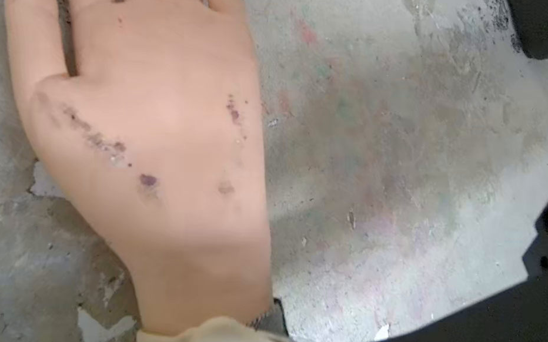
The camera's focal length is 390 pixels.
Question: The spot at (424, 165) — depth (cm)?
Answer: about 28.6 cm

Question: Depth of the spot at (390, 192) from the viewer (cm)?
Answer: about 25.8 cm

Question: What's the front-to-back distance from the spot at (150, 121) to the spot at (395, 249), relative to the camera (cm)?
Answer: about 12.0 cm

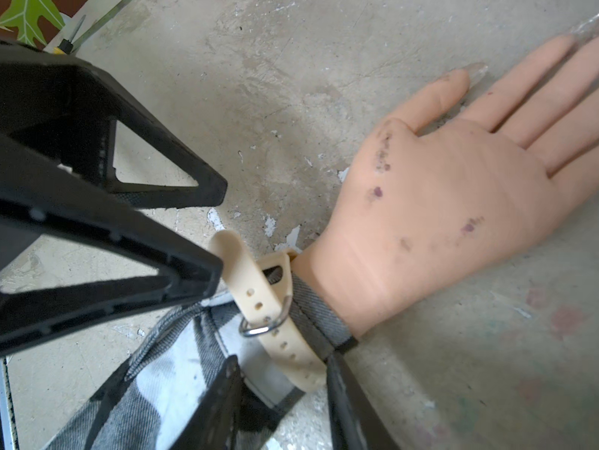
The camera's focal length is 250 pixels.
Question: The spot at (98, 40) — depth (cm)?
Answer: about 33.2 cm

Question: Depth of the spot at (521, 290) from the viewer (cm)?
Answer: about 13.2 cm

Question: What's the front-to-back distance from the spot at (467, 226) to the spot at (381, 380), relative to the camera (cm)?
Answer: about 2.2 cm

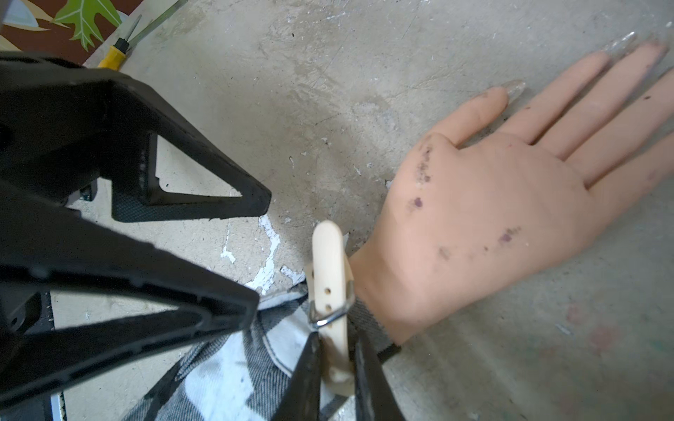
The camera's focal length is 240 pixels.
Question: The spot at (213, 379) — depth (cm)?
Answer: about 10.4 cm

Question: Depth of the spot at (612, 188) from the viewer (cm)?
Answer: about 10.2 cm

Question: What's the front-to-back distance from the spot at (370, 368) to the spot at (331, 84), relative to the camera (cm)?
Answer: about 13.8 cm

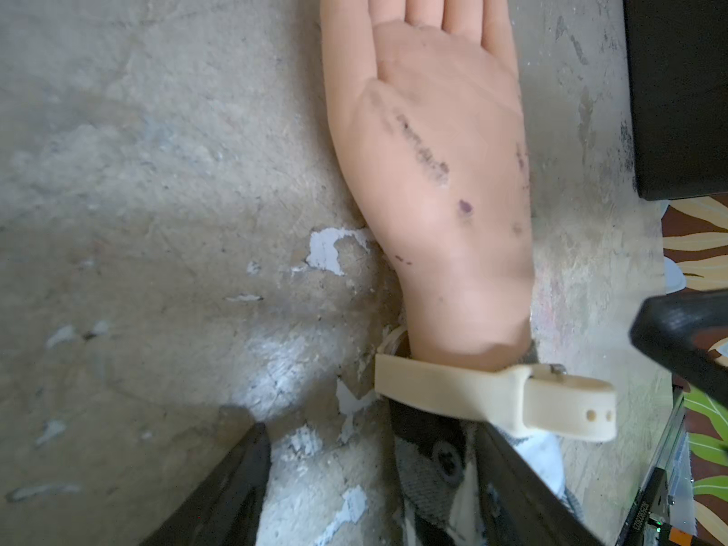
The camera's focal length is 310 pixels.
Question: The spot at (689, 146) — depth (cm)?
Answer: about 32.5 cm

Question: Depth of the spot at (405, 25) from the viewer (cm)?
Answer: about 10.9 cm

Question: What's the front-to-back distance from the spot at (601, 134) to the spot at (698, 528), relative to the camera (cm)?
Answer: about 23.1 cm

